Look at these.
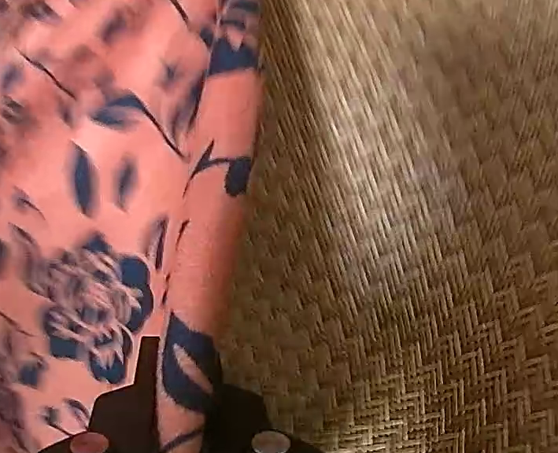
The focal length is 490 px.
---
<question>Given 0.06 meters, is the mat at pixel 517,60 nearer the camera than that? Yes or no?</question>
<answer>No</answer>
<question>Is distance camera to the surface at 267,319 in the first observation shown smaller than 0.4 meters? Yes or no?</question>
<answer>Yes</answer>
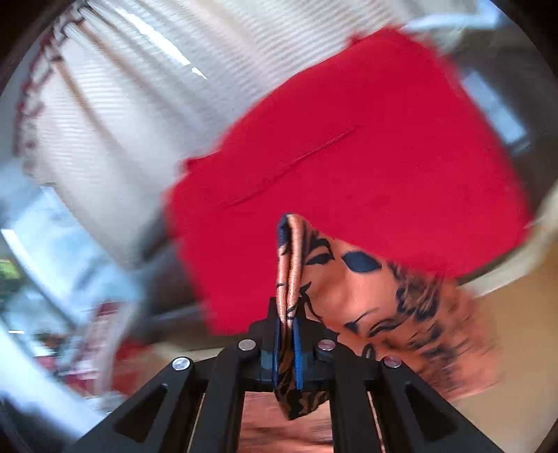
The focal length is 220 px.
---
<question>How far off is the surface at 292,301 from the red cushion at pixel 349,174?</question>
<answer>~0.374 meters</answer>
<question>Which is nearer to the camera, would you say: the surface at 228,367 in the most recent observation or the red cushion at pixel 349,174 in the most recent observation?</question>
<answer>The surface at 228,367 in the most recent observation, by the look of it.</answer>
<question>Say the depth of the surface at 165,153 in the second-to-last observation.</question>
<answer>About 0.189 meters from the camera.</answer>
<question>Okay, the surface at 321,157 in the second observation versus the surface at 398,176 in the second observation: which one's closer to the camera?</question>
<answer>The surface at 398,176 in the second observation is the nearer one.</answer>
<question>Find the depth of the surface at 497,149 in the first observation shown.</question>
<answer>0.135 meters, roughly.</answer>
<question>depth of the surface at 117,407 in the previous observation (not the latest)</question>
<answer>The surface at 117,407 in the previous observation (not the latest) sits about 0.088 meters away.</answer>
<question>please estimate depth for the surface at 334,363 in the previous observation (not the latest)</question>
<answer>0.161 meters.</answer>
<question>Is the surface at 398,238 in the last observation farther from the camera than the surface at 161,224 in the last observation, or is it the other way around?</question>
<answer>The surface at 161,224 in the last observation, I'd say.</answer>
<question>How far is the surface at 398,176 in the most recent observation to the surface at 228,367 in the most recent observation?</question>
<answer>roughly 0.419 meters</answer>
